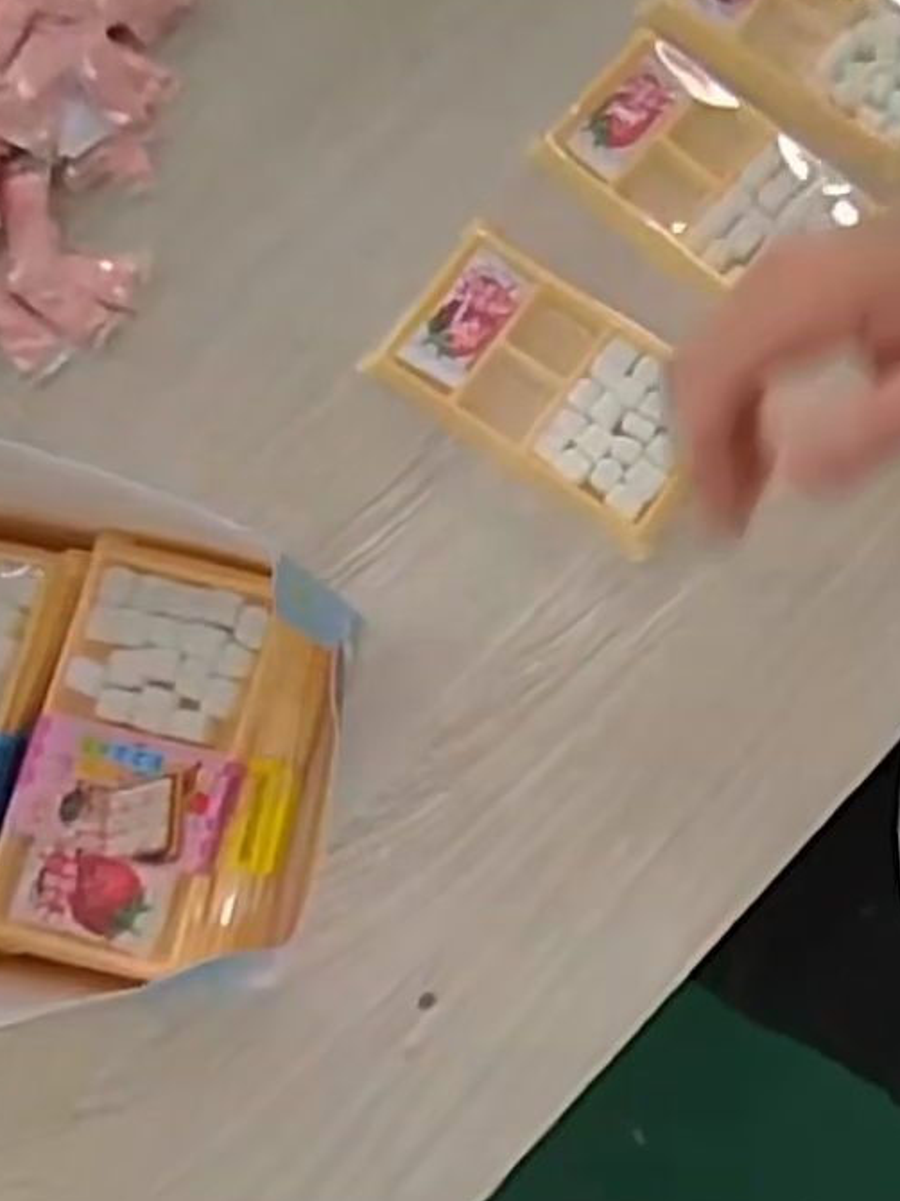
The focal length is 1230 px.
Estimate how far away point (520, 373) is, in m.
0.484
